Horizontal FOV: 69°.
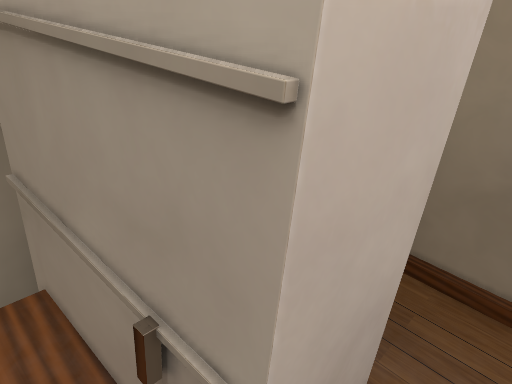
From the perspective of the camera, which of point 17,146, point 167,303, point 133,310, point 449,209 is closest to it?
point 167,303

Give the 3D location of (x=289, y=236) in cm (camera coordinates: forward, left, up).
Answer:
(33.8, -3.1, -4.1)

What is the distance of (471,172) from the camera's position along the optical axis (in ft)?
6.473

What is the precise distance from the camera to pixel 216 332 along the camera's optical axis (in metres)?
0.473

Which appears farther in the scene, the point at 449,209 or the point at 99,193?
the point at 449,209

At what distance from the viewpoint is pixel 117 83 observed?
1.547ft

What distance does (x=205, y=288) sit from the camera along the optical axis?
1.516ft

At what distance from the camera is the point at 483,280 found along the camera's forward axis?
2083 mm

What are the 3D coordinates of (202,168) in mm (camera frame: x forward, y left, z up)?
(398, 57, 25)

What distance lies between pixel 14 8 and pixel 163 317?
586 millimetres

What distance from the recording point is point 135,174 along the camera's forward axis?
19.92 inches

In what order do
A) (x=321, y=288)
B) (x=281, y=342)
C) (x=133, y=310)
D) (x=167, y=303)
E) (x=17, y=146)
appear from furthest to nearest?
(x=17, y=146), (x=133, y=310), (x=167, y=303), (x=321, y=288), (x=281, y=342)

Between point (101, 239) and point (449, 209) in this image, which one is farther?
point (449, 209)

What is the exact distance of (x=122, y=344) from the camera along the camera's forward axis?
2.439 ft

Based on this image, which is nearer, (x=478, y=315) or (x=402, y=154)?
(x=402, y=154)

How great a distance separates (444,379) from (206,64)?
186.1cm

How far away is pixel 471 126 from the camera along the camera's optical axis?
1.913m

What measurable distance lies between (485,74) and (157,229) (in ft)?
6.277

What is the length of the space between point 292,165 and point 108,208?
1.315 feet

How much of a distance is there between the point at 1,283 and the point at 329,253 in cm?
127.4

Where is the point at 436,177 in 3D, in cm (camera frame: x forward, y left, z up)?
(210.5, -102.4, 8.2)

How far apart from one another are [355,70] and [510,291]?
221.7 cm

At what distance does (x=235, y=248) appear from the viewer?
0.397m
